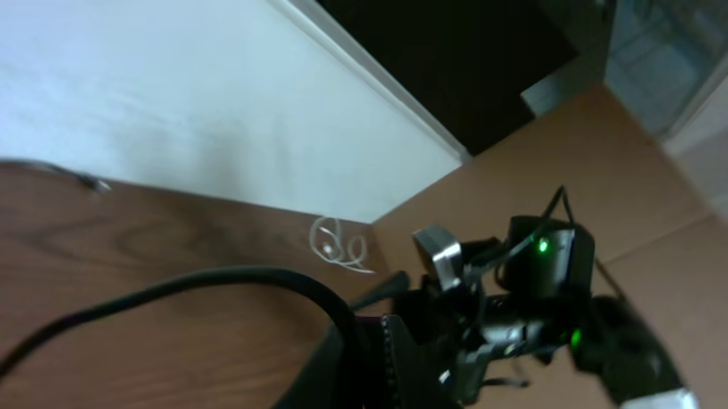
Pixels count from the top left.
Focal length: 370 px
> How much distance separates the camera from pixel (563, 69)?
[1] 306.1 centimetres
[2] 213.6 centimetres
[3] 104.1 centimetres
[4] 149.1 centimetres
3
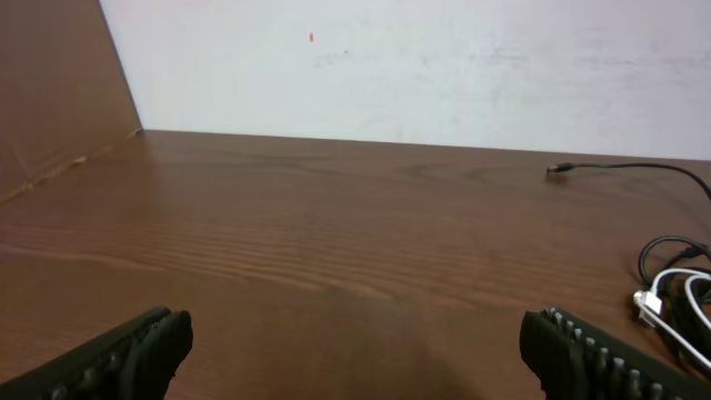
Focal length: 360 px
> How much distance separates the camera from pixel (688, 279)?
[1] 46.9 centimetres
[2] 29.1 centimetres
2
